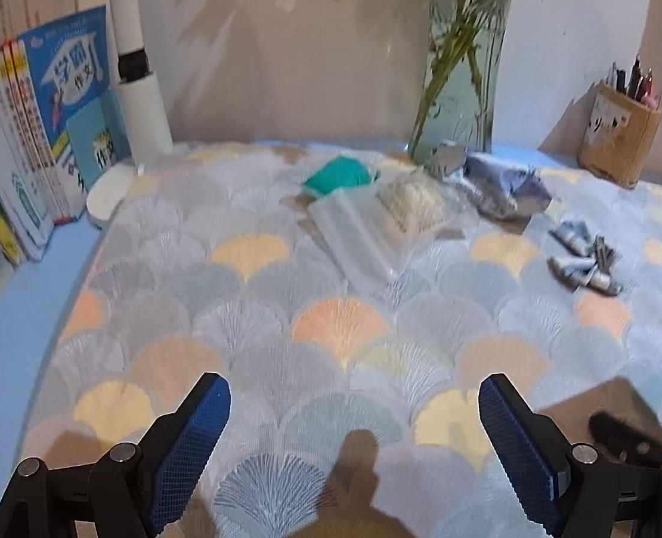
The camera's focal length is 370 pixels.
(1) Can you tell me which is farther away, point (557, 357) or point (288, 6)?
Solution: Point (288, 6)
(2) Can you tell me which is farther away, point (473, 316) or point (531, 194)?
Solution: Point (531, 194)
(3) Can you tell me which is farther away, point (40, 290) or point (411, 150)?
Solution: Point (411, 150)
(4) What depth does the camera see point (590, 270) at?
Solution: 9.0 inches
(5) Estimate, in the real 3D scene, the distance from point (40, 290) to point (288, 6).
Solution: 14.6 inches
